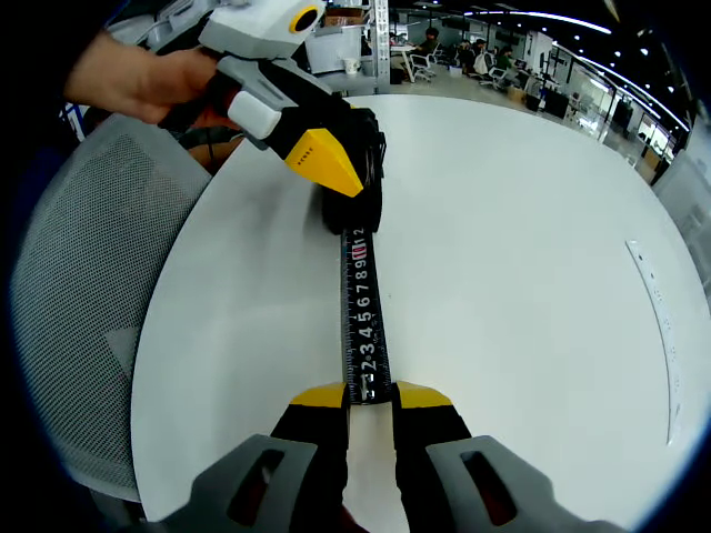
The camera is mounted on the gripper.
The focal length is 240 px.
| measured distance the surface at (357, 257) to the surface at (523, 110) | 453 cm |
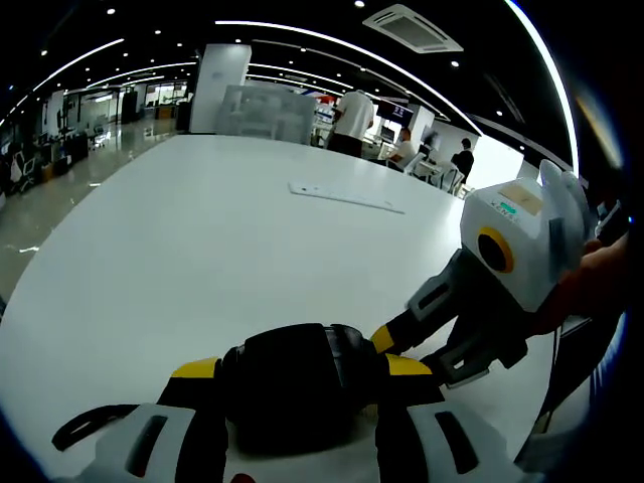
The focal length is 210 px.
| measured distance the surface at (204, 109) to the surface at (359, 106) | 369 cm |
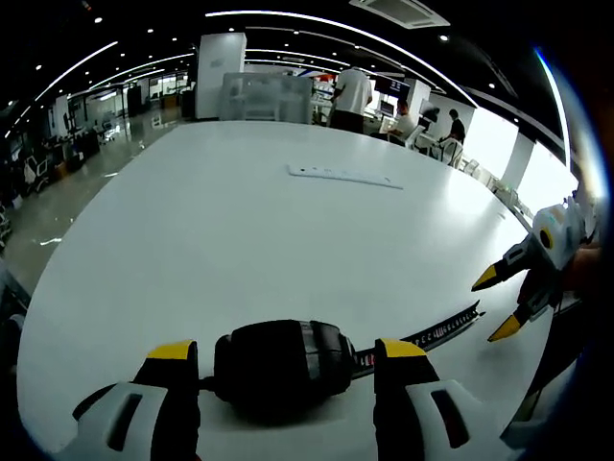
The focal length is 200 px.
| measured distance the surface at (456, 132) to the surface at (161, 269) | 436 cm |
